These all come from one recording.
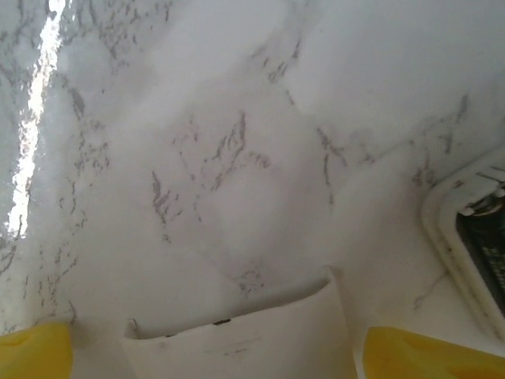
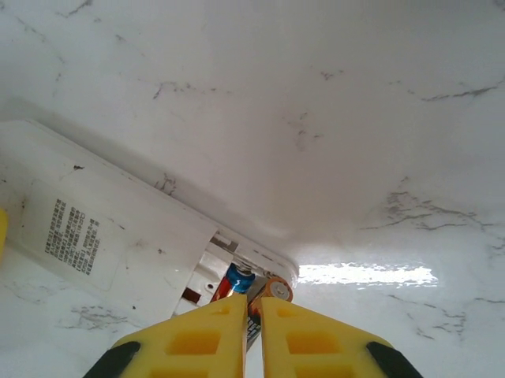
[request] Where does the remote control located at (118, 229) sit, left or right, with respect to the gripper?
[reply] left
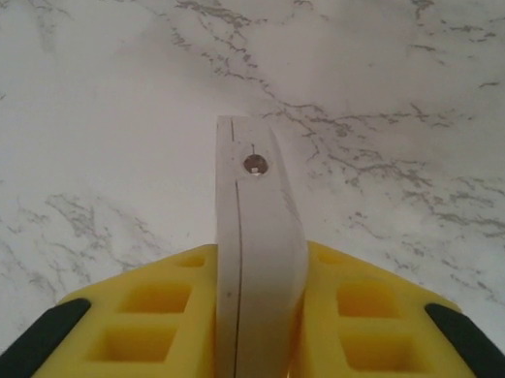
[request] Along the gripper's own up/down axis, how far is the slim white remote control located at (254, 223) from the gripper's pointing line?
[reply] up: 28 mm
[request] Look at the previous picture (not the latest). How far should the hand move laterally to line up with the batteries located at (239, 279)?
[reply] left: 6 mm
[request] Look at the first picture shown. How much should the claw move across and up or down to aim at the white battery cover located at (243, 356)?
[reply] right: 7 mm; down: 5 mm
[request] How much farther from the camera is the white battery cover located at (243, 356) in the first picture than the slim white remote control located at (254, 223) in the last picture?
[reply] 29 mm
